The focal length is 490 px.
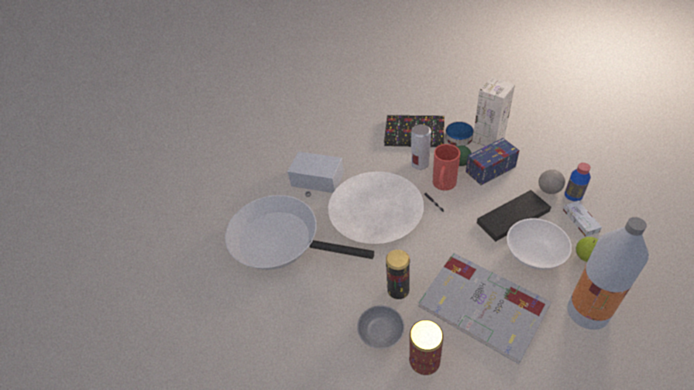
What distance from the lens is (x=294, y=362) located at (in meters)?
1.059

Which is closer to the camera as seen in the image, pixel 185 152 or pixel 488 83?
pixel 488 83

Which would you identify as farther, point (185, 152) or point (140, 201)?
point (185, 152)

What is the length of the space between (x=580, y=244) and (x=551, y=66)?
81.6 cm

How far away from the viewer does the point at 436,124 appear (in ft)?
4.965

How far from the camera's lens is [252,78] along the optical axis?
182.5 centimetres

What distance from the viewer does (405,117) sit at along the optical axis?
1.552 m

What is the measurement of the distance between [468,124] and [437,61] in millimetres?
417

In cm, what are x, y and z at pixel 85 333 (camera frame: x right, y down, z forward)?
(-62.1, 33.1, 115.3)

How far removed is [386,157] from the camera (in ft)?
4.821

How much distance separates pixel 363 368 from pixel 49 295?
2.715 feet

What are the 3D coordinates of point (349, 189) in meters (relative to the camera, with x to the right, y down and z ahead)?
(0.008, -0.014, 1.375)

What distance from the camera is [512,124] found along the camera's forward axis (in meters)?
1.520

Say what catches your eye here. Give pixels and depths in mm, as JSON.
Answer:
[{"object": "mug", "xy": [445, 169], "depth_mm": 1295}, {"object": "box", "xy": [513, 214], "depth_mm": 1252}]

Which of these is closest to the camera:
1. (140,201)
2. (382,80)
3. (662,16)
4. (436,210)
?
(436,210)

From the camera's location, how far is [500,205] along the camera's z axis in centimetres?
130.4

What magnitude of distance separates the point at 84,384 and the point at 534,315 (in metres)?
1.001

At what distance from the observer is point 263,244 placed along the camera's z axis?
128.2 cm
